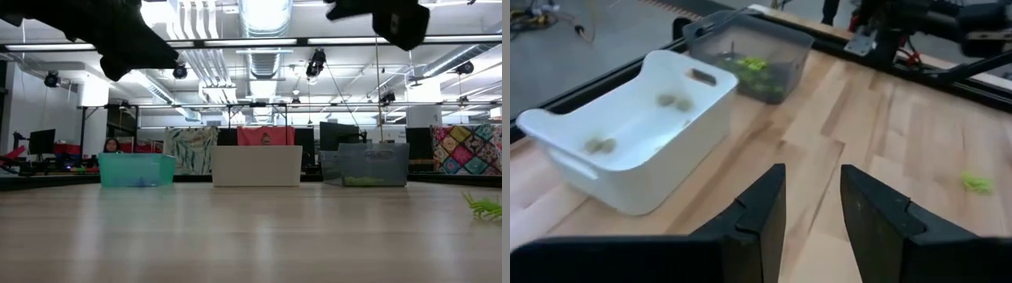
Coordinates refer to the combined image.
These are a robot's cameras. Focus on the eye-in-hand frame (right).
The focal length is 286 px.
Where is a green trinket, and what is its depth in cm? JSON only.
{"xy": [975, 183], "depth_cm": 39.9}
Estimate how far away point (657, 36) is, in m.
2.48
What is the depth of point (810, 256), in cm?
28.7
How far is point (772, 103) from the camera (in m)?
0.48
